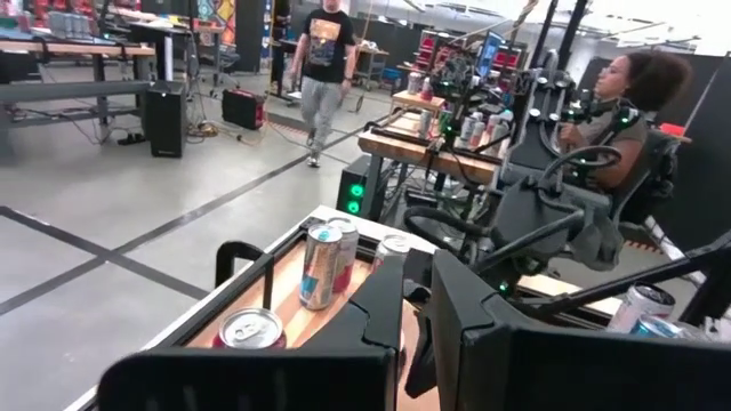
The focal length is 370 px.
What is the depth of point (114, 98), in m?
3.652
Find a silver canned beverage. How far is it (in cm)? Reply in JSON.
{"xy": [340, 223], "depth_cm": 64.7}
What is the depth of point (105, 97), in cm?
340.4
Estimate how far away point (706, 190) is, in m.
3.075
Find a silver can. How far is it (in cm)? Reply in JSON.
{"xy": [394, 243], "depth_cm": 61.8}
